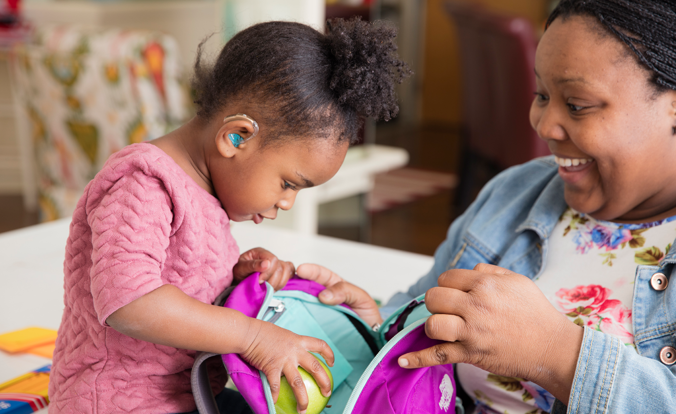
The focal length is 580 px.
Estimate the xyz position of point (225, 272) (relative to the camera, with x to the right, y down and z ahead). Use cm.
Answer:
(-16, 9, 83)

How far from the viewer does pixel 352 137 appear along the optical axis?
84 cm

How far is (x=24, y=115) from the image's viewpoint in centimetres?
379

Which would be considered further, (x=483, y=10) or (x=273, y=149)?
(x=483, y=10)

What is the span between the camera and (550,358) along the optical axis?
704 millimetres

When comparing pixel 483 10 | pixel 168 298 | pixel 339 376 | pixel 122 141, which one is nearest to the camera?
pixel 168 298

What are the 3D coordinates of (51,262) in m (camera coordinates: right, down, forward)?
(-0.69, 0.13, 1.40)

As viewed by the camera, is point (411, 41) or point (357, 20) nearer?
point (357, 20)

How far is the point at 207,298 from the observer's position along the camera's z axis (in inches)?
31.6

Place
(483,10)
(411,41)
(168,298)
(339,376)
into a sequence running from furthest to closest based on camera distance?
(411,41)
(483,10)
(339,376)
(168,298)

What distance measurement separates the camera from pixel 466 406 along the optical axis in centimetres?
94

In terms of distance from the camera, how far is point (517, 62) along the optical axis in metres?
2.87

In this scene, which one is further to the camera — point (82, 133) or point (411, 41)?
point (411, 41)

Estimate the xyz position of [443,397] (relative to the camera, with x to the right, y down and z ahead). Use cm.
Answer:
(14, 26, 78)

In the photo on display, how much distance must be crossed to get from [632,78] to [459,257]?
0.39 m

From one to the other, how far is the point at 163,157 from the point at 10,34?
3.73 meters

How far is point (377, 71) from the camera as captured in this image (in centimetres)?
77

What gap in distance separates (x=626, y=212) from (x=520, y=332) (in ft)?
1.14

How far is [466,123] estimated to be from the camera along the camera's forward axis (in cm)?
400

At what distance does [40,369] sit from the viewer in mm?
969

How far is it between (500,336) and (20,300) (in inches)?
39.6

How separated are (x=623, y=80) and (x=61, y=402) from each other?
0.86 meters

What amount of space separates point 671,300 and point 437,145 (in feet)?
18.3
